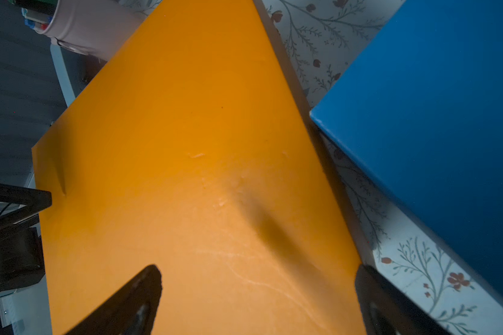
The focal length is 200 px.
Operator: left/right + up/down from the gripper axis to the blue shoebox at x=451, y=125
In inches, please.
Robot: Right by 3.1 in, up by 2.5 in.
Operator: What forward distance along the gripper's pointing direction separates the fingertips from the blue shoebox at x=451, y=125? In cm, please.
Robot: 2.0 cm.
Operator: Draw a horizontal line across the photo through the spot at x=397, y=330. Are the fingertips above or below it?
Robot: Above.
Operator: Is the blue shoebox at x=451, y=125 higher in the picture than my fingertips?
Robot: Yes.
